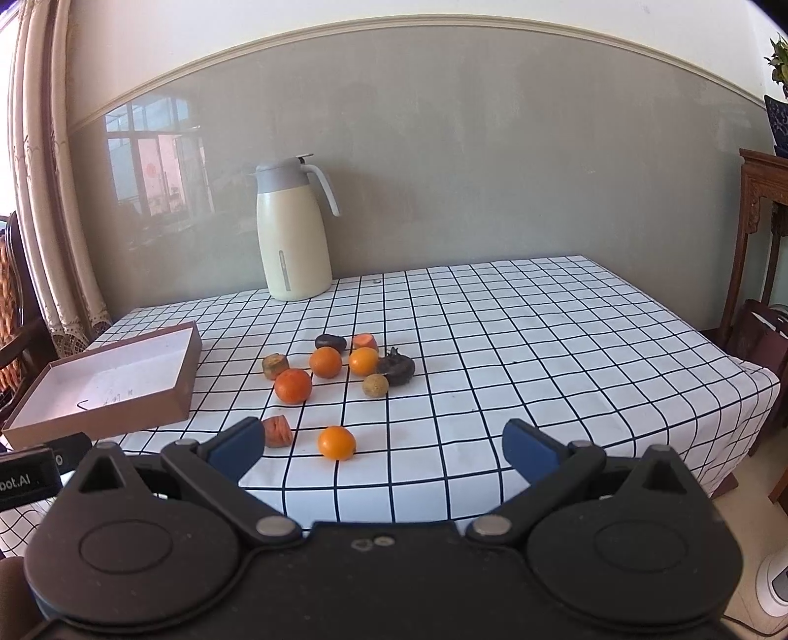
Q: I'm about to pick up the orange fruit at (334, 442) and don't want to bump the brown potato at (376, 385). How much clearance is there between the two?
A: About 8 centimetres
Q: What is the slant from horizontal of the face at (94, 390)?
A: About 1°
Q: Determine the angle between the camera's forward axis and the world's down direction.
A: About 65°
